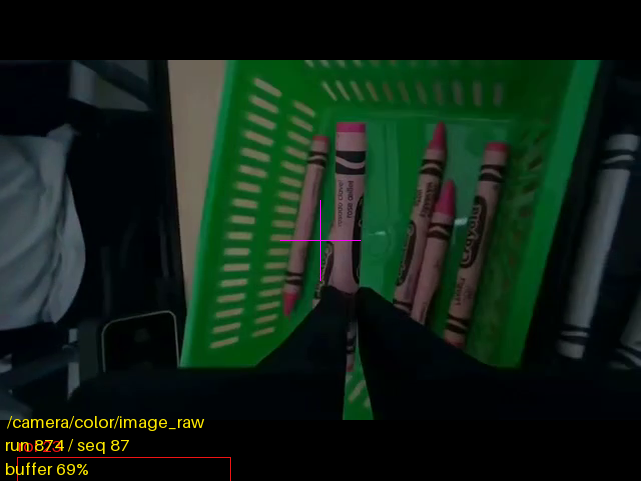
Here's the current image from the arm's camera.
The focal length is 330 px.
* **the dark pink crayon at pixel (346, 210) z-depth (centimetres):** 10
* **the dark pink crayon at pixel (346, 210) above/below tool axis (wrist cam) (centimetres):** up by 3
